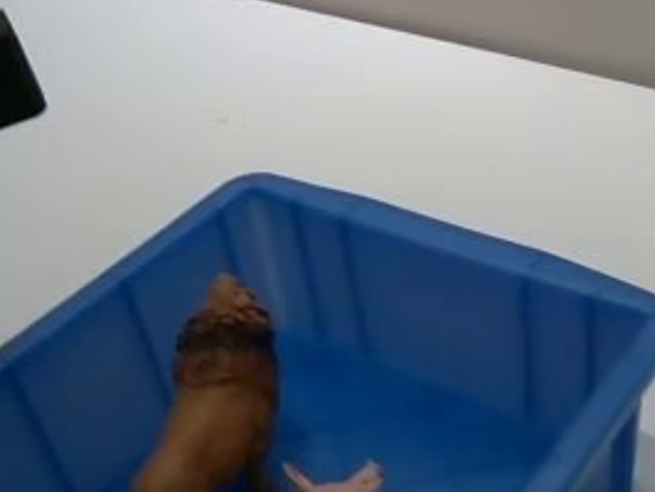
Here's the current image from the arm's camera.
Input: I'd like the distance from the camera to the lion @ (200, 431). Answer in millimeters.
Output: It's about 297 mm away.
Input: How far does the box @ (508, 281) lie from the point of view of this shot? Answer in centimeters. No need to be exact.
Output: Approximately 31 cm.
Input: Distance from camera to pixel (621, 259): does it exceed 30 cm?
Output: Yes.
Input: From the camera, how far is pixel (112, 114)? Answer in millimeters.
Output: Somewhere near 565 mm.
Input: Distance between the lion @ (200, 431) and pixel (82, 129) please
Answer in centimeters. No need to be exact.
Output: About 30 cm, straight-line.
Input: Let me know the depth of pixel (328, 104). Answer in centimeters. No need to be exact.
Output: Estimated at 55 cm.
